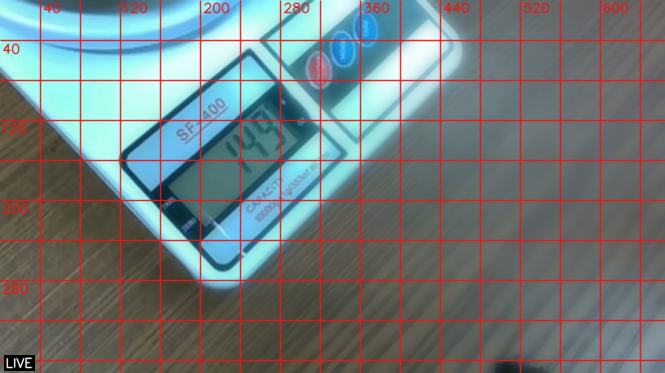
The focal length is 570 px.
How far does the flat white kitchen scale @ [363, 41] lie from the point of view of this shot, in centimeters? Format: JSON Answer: {"value_cm": 23.5}
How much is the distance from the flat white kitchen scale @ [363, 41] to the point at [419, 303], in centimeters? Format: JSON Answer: {"value_cm": 10.7}
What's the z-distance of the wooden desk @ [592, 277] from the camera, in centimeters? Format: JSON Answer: {"value_cm": 25.5}
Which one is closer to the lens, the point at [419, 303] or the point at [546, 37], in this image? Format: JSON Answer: {"value": "point at [419, 303]"}
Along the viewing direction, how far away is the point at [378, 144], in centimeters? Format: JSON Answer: {"value_cm": 22.9}
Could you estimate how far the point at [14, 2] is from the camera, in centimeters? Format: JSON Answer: {"value_cm": 18.2}
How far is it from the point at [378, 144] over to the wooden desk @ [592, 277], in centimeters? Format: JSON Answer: {"value_cm": 10.8}
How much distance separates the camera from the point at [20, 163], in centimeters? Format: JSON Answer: {"value_cm": 20.2}
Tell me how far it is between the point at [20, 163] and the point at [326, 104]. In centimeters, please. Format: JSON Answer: {"value_cm": 12.0}
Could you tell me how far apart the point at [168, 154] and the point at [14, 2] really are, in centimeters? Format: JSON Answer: {"value_cm": 7.5}
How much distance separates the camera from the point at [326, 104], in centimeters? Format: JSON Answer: {"value_cm": 22.4}
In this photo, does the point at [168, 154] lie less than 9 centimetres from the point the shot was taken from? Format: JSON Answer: {"value": false}
